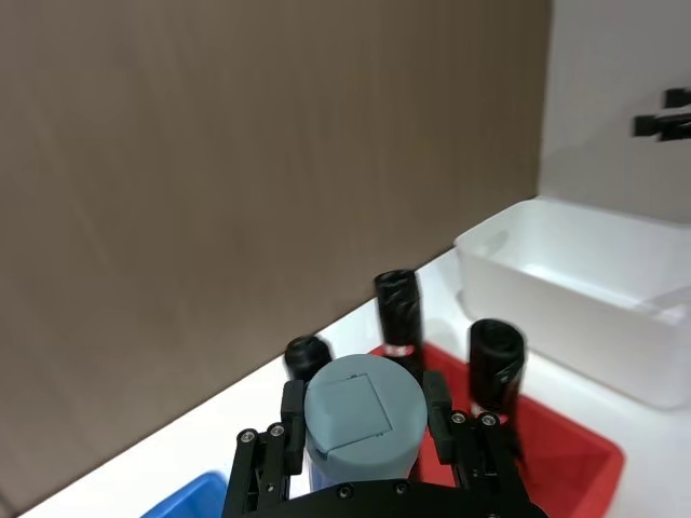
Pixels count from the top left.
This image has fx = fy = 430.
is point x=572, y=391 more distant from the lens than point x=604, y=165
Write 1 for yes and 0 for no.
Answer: 0
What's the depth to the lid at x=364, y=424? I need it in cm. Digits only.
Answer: 16.8
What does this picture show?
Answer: A black gripper holds an object with a round grey-blue top above a white surface, with dark bottle-like objects, a red tray, a white bin and part of a blue container nearby.
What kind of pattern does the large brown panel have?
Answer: faint wood grain
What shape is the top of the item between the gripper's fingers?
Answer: round
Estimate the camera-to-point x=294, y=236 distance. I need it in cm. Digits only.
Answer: 56.1
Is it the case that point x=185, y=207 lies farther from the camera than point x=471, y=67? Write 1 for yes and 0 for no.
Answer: 0
